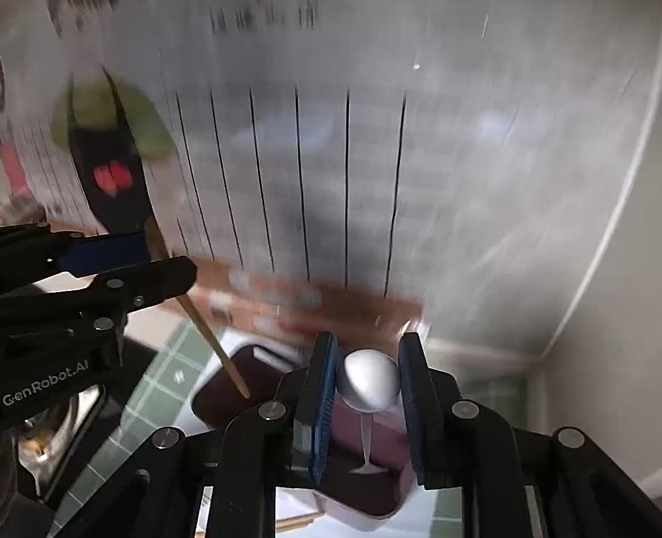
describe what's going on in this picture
a black gripper holds a white rounded object over a dark container on a green tiled surface, with another gripper holding a wooden stick on the left.
The point at (596, 245) — depth?
roughly 23.7 centimetres
Please report the distance between the lens and the point at (299, 175).
roughly 29.2 centimetres
Identify the one closer to the camera: the point at (519, 415) or the point located at (370, 381).
the point located at (370, 381)
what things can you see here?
black grippers, a white rounded object, dark containers, a wooden stick, green tiles, a printed wall covering
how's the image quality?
a bit blurry and dim
